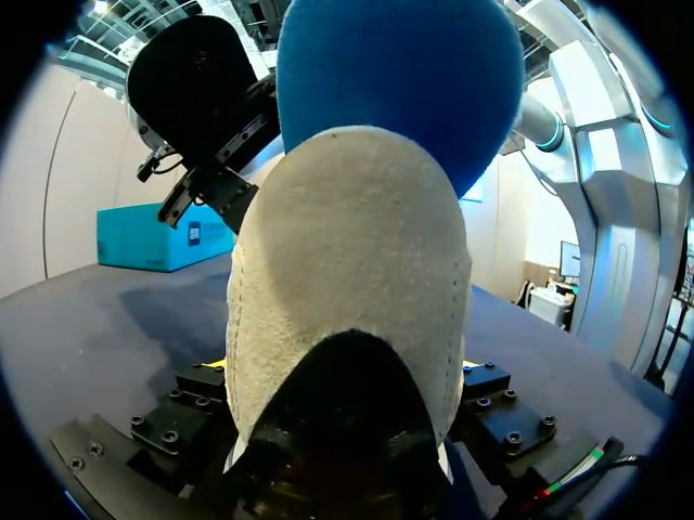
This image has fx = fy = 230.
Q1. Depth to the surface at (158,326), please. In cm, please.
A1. roughly 16.8 cm

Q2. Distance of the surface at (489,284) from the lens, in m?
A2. roughly 2.280 m

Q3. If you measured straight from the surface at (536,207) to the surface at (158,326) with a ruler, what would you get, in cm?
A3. roughly 350.7 cm

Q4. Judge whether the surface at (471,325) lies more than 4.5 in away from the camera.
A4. yep

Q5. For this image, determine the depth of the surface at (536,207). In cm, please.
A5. roughly 219.7 cm

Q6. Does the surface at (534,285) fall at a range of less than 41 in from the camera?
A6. nope

